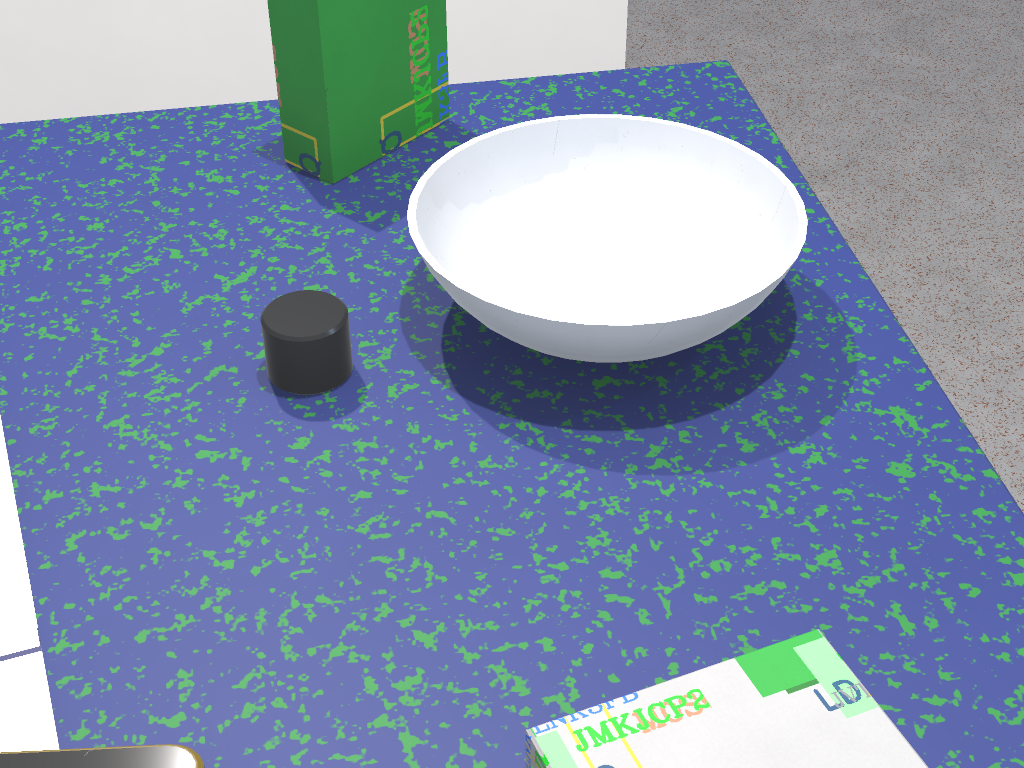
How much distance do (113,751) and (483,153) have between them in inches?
11.10

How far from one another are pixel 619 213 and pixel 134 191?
0.20m

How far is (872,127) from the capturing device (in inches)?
80.36

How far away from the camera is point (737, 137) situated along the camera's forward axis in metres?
0.68

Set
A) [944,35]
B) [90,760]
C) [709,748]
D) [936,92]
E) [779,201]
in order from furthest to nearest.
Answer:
[944,35], [936,92], [779,201], [90,760], [709,748]

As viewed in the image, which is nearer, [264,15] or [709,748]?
[709,748]

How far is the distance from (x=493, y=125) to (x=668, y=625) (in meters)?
0.31

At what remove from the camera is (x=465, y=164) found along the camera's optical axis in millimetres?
588

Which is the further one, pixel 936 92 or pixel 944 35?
pixel 944 35

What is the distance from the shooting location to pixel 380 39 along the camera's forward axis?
24.96 inches

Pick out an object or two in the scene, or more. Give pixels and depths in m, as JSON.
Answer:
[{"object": "cylinder", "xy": [307, 342], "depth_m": 0.520}]

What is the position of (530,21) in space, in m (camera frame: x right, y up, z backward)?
(0.012, 0.228, -0.964)

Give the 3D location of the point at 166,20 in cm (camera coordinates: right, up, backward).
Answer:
(-20.7, 21.8, -92.1)

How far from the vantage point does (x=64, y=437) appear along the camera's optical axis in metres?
0.52

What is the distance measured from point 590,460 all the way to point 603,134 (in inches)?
6.28

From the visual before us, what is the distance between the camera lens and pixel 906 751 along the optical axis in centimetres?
33.1

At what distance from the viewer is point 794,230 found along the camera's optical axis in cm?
54.5

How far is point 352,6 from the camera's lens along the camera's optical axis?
61.3 centimetres
